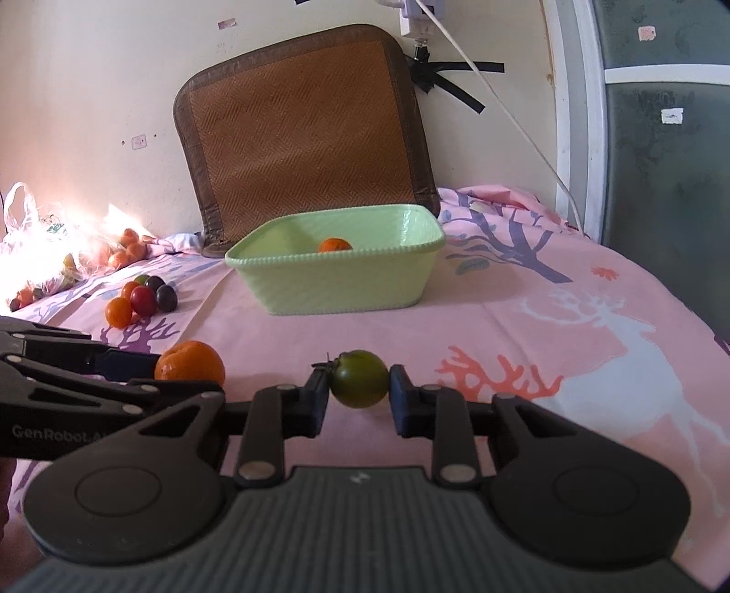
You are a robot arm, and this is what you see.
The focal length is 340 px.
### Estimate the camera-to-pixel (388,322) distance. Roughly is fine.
Roughly 25 cm

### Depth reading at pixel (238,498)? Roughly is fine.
Roughly 5 cm

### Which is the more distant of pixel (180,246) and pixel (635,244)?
Pixel (180,246)

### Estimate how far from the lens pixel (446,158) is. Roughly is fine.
Roughly 52 cm

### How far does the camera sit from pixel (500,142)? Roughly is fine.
Roughly 50 cm

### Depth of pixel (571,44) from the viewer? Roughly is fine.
Roughly 37 cm

